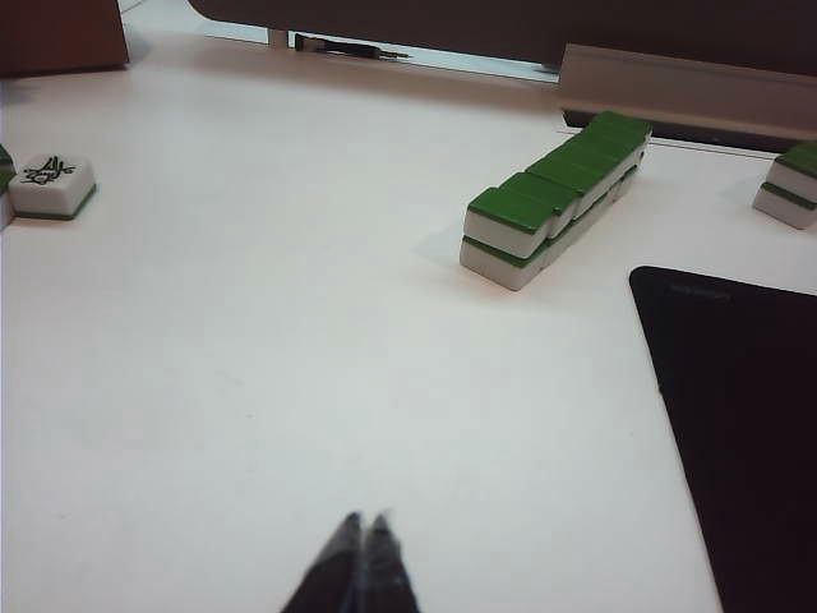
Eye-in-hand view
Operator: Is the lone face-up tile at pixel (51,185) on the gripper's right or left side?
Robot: Left
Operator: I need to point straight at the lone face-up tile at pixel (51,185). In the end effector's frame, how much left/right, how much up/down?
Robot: Left: 8.2 in and down: 0.9 in
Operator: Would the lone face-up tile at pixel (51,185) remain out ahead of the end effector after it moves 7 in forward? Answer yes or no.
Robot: Yes
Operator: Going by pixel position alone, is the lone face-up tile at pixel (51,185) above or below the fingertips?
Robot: Above
